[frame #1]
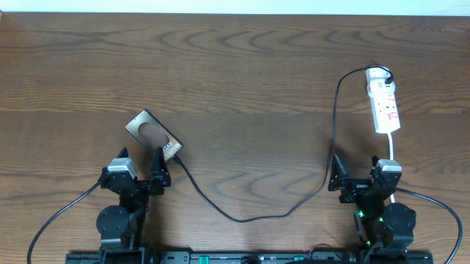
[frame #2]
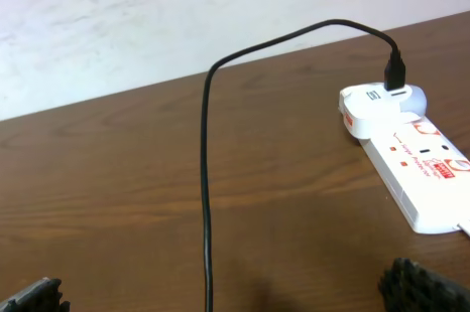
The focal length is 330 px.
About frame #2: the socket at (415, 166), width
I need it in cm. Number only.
7.0
